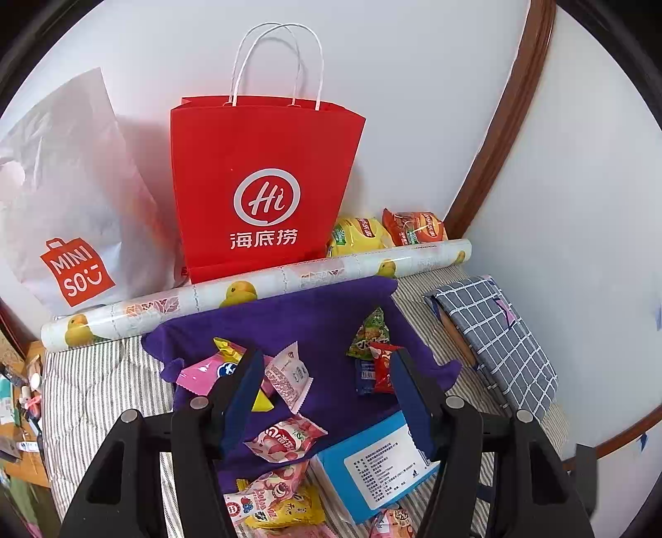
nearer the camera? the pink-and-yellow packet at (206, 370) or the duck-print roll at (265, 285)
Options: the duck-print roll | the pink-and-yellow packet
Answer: the pink-and-yellow packet
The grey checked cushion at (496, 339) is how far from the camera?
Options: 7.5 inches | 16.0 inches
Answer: 16.0 inches
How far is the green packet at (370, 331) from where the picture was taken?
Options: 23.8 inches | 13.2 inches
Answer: 13.2 inches
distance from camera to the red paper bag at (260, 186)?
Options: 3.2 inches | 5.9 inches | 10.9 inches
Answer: 10.9 inches
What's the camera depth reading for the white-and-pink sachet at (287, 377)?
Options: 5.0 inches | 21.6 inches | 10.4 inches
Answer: 10.4 inches
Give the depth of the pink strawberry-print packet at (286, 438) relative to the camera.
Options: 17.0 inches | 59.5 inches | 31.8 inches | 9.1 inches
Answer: 9.1 inches
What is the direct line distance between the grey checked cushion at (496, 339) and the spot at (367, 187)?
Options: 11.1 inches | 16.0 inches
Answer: 16.0 inches
